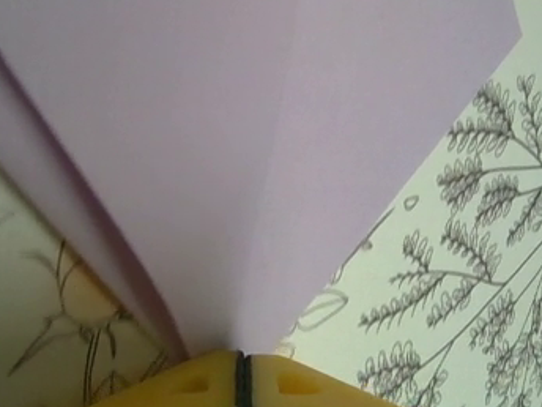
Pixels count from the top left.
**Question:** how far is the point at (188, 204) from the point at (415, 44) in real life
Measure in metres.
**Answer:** The direct distance between the point at (415, 44) and the point at (188, 204) works out to 0.053 metres.

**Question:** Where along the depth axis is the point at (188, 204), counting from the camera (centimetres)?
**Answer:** The point at (188, 204) sits 8.5 centimetres from the camera.

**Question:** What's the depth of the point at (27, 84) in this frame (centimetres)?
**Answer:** The depth of the point at (27, 84) is 6.6 centimetres.

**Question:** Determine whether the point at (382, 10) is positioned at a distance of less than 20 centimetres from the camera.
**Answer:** Yes.

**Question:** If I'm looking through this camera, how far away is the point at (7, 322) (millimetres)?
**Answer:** From the lens, the point at (7, 322) is about 72 millimetres away.

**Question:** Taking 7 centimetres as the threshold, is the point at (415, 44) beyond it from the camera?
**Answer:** Yes.

